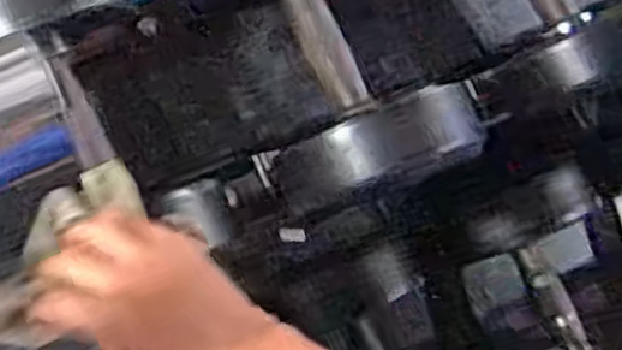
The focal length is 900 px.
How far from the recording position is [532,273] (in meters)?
1.034

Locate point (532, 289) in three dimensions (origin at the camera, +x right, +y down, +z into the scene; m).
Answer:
(0.230, 0.121, 1.038)

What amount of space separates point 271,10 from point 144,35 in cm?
11.8

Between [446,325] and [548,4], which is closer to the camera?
[548,4]

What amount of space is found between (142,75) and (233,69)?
8.7 centimetres

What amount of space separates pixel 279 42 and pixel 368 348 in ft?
1.178

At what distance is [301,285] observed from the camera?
938mm

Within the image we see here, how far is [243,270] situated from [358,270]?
115 millimetres

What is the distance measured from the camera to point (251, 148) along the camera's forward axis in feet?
2.583

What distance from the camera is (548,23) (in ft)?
2.692

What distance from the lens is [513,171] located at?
1012 millimetres

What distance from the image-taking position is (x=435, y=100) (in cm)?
69.1

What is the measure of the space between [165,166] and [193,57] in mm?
108

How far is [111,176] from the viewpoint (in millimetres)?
582

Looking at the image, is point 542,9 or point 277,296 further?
point 277,296

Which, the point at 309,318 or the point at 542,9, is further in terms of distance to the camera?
the point at 309,318

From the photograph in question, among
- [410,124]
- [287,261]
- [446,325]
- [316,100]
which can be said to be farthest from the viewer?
[446,325]

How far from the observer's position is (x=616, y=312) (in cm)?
118.7

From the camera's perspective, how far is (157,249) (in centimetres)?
53.1

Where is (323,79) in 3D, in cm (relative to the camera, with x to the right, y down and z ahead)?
(0.8, -7.6, 72.6)

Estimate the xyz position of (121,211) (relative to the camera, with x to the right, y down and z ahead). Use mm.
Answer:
(-121, 23, 566)

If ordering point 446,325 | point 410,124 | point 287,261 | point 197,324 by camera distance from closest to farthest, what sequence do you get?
point 197,324, point 410,124, point 287,261, point 446,325

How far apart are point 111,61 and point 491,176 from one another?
445 mm
